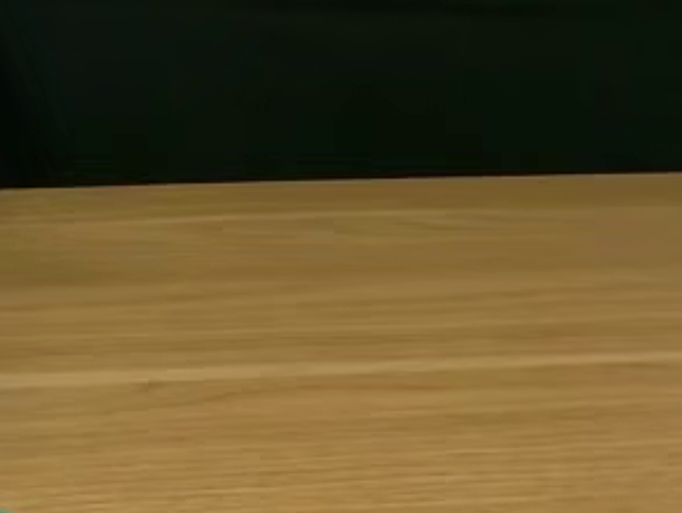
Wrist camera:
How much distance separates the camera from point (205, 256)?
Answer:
Roughly 517mm from the viewpoint.
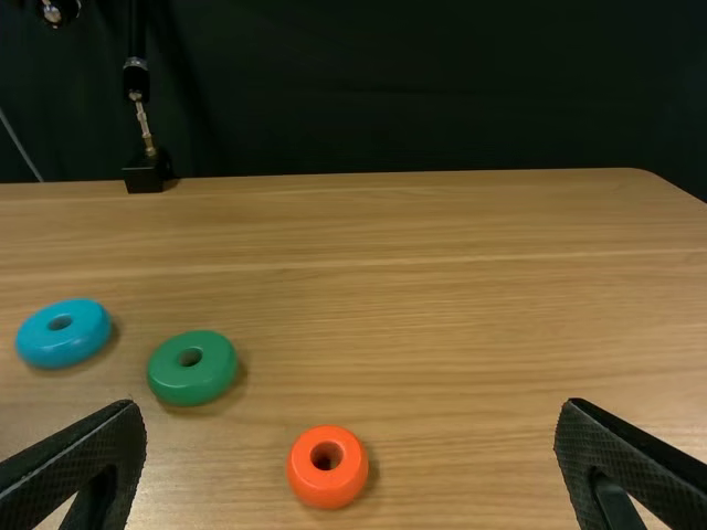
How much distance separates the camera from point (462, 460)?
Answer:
Roughly 244mm from the viewpoint.
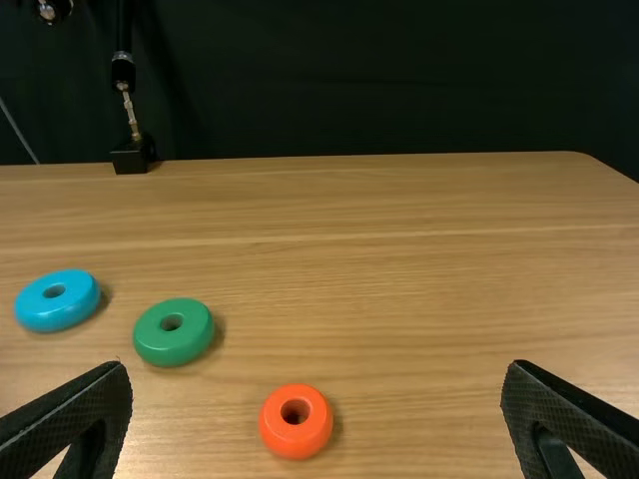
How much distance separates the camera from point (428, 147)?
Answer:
Roughly 688mm from the viewpoint.
